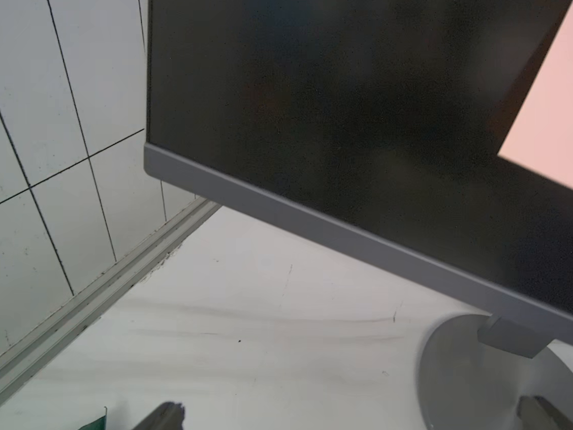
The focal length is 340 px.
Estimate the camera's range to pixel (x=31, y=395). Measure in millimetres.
about 298mm
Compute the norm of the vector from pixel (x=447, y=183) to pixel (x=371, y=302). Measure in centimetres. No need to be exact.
about 27cm
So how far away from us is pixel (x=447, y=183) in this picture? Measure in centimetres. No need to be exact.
about 14cm
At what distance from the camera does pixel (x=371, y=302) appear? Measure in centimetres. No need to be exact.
about 38cm
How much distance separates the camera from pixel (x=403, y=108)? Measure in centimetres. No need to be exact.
about 14cm
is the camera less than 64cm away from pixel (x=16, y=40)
yep
